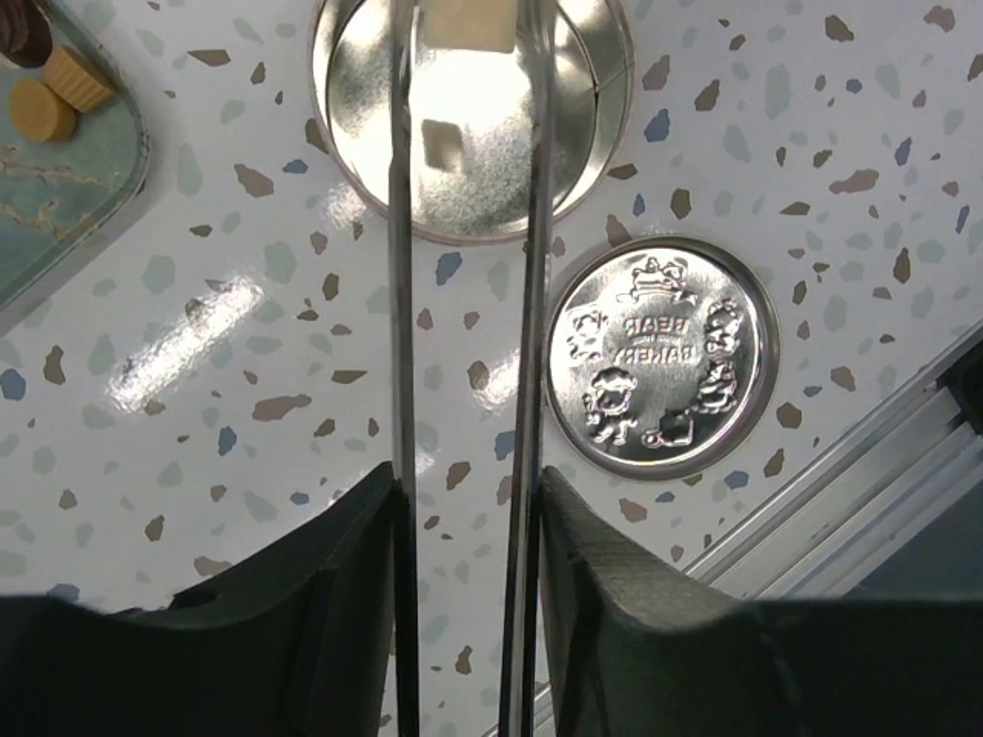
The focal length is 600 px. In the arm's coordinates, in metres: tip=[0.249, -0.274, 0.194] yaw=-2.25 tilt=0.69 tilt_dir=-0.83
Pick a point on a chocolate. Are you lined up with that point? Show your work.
Chocolate: pixel (25, 49)
Where the gripper would land if lowered vertically: (441, 367)
Offset right in the image: about -0.178 m
Offset up in the image: about 0.144 m
Image right, in the arm's axes = (cos(yaw), sin(yaw)) = (cos(-2.25), sin(-2.25)) = (-0.628, -0.778)
Image up, in the arm's axes = (-sin(yaw), cos(yaw)) = (0.778, -0.628)
Move = offset right * image right + offset up * image up = -0.178 * (-0.628, -0.778) + 0.144 * (0.778, -0.628) = (0.224, 0.048) m
Target = tip + move = (0.249, -0.274) + (0.224, 0.048) = (0.473, -0.226) m
Length of the move = sqrt(0.224^2 + 0.048^2) = 0.229 m
Lined up (within 0.02 m)? 0.229 >= 0.02, so no
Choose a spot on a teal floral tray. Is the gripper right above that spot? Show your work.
Teal floral tray: pixel (63, 191)
Where the gripper would land if lowered vertically: (441, 367)
Offset right in the image: about -0.176 m
Offset up in the image: about 0.088 m
Image right, in the arm's axes = (cos(yaw), sin(yaw)) = (cos(-2.25), sin(-2.25)) = (-0.628, -0.778)
Image up, in the arm's axes = (-sin(yaw), cos(yaw)) = (0.778, -0.628)
Move = offset right * image right + offset up * image up = -0.176 * (-0.628, -0.778) + 0.088 * (0.778, -0.628) = (0.179, 0.082) m
Target = tip + move = (0.249, -0.274) + (0.179, 0.082) = (0.428, -0.192) m
Length of the move = sqrt(0.179^2 + 0.082^2) = 0.197 m
Lined up (within 0.02 m)? 0.197 >= 0.02, so no
